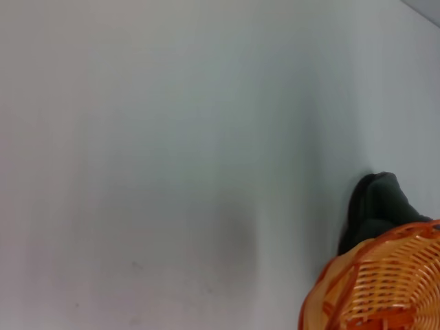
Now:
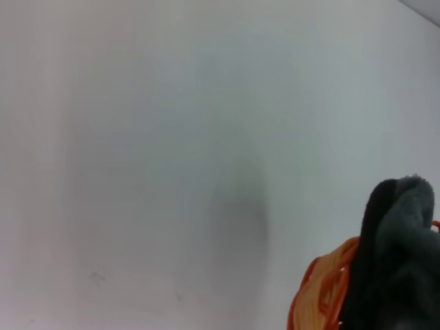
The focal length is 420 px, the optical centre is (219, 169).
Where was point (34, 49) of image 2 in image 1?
[78, 45]
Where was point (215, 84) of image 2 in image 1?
[240, 83]
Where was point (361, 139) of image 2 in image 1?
[375, 141]
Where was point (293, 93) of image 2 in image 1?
[312, 94]
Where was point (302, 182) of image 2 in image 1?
[318, 181]
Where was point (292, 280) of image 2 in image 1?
[308, 275]
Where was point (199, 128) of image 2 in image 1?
[225, 125]
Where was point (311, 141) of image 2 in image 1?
[328, 142]
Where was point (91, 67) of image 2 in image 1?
[128, 63]
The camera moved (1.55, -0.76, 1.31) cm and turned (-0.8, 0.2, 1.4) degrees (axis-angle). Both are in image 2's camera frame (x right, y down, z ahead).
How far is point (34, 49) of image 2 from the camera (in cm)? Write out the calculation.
Match in image 1: (78, 45)
Lens distortion: small
Corrected for the turn = (78, 45) rotated by (0.8, -0.2, -1.4) degrees = (73, 42)
Parallax in x = 73 - 34 = 39 px
Pixels from centre = 73 - 219 = -146 px
Depth = (focal length * move right - pixels from centre * move ahead) / parallax = (420 * 1.55 - (-146) * 1.31) / 39 = (651 - (-191.26)) / 39 = 842.26 / 39 = 21.6 cm
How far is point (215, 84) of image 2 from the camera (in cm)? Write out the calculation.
Match in image 1: (240, 83)
Lens distortion: small
Corrected for the turn = (240, 83) rotated by (0.8, -0.2, -1.4) degrees = (236, 76)
Parallax in x = 236 - 215 = 21 px
Pixels from centre = 236 - 219 = 17 px
Depth = (focal length * move right - pixels from centre * move ahead) / parallax = (420 * 1.55 - 17 * 1.31) / 21 = (651 - 22.27) / 21 = 628.73 / 21 = 29.9 cm
